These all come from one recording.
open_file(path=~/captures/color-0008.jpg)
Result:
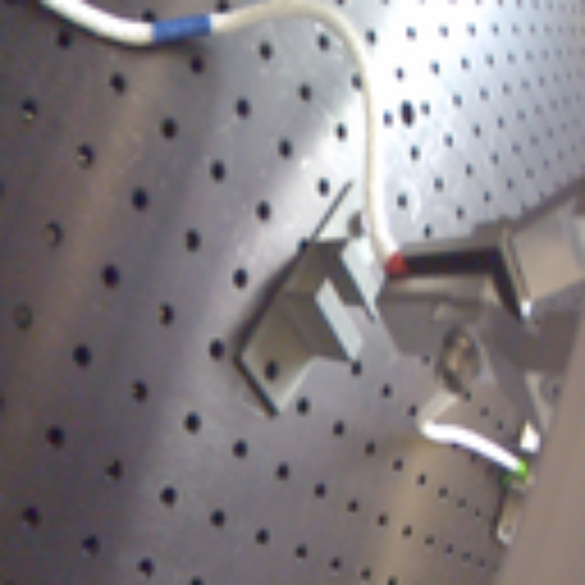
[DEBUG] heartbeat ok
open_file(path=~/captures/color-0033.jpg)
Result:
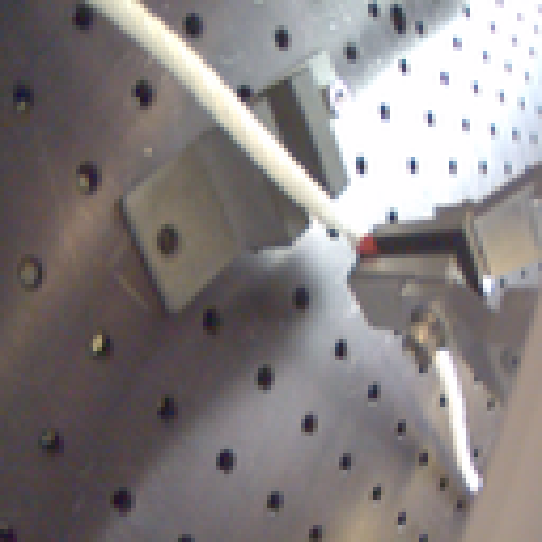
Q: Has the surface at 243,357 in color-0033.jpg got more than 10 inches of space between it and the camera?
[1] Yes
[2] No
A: [2] No
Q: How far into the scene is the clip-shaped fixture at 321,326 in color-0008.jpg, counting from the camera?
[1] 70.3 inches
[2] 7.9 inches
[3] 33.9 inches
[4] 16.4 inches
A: [2] 7.9 inches
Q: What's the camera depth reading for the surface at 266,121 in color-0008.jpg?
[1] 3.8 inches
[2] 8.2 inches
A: [2] 8.2 inches
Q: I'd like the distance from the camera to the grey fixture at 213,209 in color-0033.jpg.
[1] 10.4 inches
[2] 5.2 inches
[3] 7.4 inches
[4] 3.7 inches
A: [2] 5.2 inches
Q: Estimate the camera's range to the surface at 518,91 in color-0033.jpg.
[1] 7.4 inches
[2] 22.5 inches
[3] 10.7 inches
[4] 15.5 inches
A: [3] 10.7 inches
